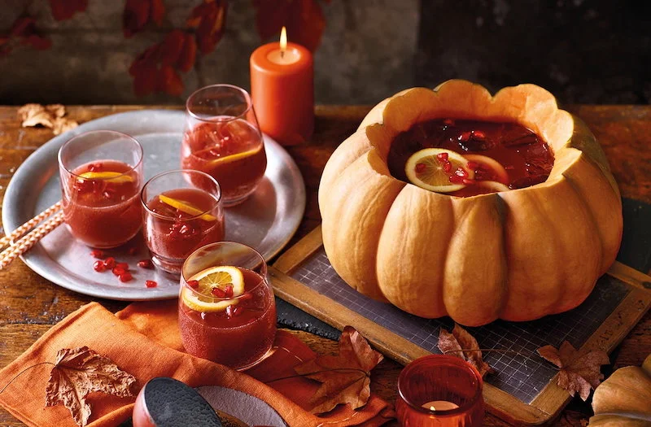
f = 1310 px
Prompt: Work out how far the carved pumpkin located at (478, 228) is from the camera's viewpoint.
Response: 43.7 inches

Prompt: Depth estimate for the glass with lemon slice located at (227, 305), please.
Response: 44.3 inches

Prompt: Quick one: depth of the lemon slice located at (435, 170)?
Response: 46.3 inches

